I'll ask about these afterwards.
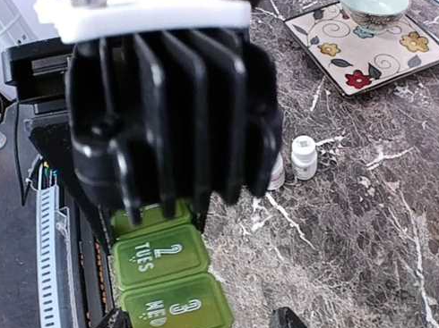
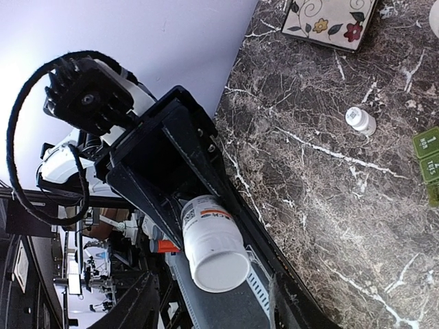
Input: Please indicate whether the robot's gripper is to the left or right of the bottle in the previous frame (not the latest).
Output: left
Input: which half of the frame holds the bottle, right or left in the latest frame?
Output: right
